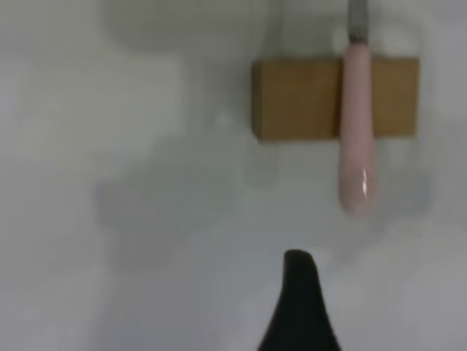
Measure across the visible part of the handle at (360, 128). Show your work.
True span ≈ 1.2 cm
Edge pixels: (341, 128), (372, 128)
Apparent span = 372 - 341 = 31 px
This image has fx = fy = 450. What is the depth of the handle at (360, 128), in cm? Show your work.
Distance from the camera = focal length * true span / apparent span = 450 * 1.2 / 31 = 17.4 cm
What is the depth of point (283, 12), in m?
0.208
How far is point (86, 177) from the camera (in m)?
0.215
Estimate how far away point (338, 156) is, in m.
0.224
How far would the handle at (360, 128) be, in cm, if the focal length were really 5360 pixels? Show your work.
Distance from the camera = focal length * true span / apparent span = 5360 * 1.2 / 31 = 207.5 cm
